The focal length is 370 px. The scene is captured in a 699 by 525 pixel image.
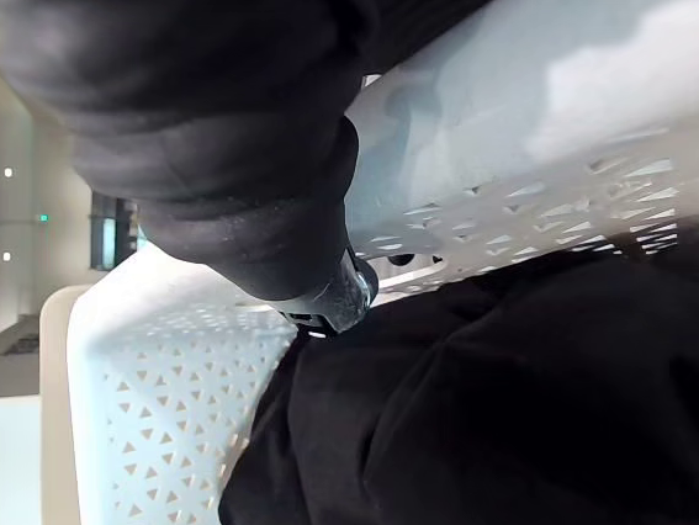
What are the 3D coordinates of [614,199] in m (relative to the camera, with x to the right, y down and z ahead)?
(0.064, -0.015, 0.091)

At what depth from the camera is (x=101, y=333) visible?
0.504 feet

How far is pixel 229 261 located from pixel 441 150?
0.045 m

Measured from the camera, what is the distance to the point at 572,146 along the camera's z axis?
0.067 m

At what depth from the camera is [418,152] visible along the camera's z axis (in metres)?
0.076

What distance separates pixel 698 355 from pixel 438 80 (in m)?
0.109

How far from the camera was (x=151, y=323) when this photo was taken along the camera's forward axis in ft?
0.502

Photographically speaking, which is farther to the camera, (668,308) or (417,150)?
(668,308)

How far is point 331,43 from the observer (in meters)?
0.047

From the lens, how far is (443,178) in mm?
76

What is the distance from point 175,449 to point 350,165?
19.0 centimetres

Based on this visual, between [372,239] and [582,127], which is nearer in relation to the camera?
[582,127]

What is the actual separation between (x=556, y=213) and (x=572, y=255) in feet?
0.172

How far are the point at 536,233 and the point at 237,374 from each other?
0.173 metres

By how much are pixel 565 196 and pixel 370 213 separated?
45 mm

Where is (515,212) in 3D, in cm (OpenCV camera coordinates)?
(4.1, -1.2, 9.3)

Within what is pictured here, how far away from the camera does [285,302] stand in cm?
8.1

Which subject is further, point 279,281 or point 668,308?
point 668,308

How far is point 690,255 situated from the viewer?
12.7 centimetres

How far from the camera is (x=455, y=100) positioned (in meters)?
0.068

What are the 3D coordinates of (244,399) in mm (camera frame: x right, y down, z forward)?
(-61, 80, 215)

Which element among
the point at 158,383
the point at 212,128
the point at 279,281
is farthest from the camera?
the point at 158,383

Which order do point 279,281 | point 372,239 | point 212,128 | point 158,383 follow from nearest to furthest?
point 212,128 < point 279,281 < point 372,239 < point 158,383
